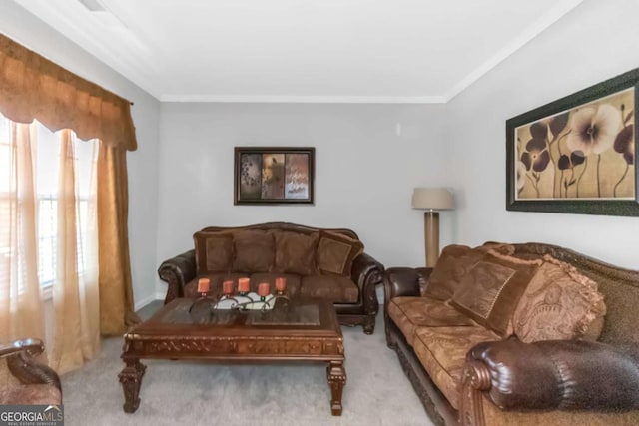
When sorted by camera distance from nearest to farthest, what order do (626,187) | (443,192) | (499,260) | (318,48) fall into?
(626,187), (499,260), (318,48), (443,192)

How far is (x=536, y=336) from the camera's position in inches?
62.4

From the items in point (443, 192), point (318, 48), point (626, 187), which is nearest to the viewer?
point (626, 187)

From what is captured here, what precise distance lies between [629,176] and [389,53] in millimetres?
1991

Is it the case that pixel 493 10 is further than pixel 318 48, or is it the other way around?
pixel 318 48

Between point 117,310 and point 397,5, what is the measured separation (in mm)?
3459

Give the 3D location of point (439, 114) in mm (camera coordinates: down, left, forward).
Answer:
(-1262, -1536, 3973)

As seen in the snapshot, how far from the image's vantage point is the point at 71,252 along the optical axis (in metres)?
2.46

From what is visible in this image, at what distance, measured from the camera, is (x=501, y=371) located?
118 cm

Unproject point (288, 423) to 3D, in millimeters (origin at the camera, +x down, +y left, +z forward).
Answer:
(1218, 182, 1800)

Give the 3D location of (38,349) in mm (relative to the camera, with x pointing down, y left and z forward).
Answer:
(610, 1252, 1387)

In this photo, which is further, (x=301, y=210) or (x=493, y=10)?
(x=301, y=210)

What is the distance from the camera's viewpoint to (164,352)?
73.8 inches

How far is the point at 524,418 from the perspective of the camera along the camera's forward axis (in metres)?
1.23

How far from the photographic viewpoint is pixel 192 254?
3.47m

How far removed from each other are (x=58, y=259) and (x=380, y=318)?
3.00 metres

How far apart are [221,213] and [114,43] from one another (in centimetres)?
203

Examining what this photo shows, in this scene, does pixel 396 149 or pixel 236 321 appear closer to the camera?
pixel 236 321

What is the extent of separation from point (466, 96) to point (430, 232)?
5.23 feet

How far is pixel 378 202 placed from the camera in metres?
4.00

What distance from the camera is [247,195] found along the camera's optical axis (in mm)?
3965

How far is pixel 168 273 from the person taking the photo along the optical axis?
2.99m

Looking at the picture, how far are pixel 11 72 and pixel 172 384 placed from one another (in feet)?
7.45
